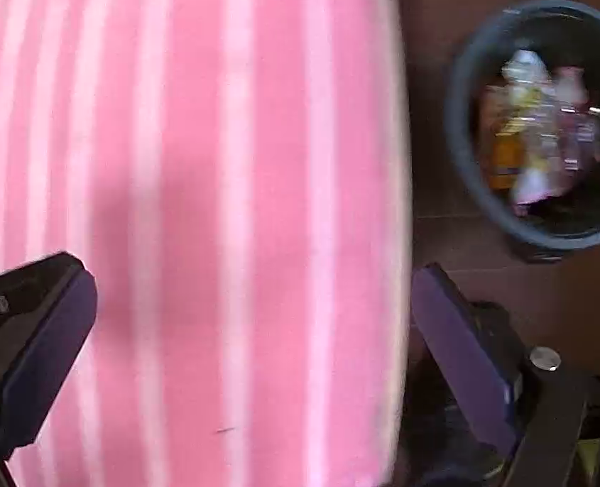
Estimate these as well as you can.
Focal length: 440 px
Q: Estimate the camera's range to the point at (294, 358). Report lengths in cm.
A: 31 cm.
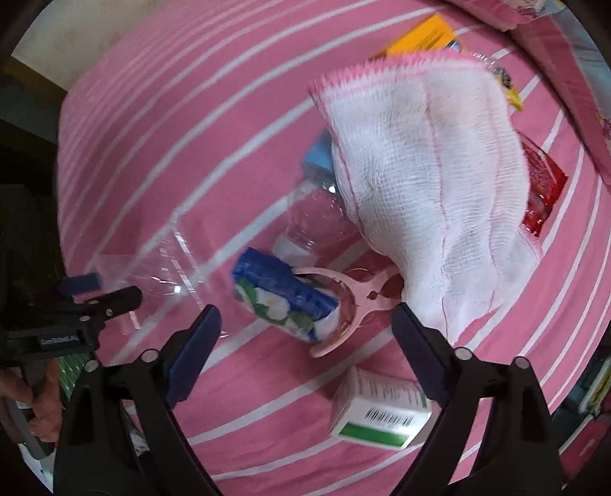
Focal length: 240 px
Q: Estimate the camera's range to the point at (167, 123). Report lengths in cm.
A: 21 cm.
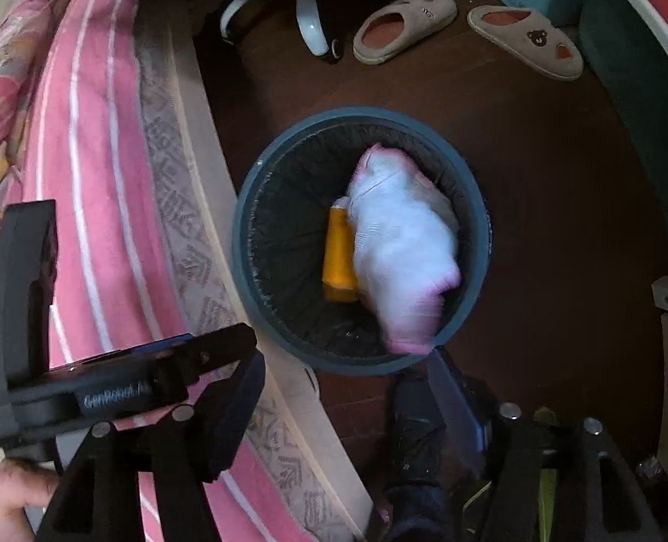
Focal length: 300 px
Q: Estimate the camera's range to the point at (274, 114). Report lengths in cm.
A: 62 cm.
